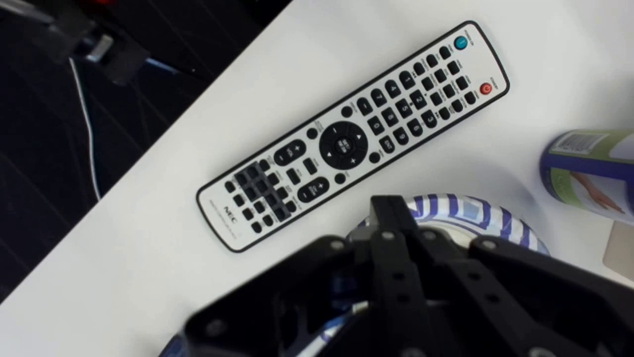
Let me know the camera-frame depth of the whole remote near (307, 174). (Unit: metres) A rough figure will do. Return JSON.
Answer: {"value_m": 0.23}
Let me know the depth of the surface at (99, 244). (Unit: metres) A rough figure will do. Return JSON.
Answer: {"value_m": 0.26}
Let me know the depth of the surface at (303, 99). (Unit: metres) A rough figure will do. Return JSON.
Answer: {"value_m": 0.24}
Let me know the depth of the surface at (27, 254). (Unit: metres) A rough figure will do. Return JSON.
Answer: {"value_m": 1.11}
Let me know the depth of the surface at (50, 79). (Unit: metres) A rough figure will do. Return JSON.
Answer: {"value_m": 1.01}
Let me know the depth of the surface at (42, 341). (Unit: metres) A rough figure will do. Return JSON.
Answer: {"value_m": 0.27}
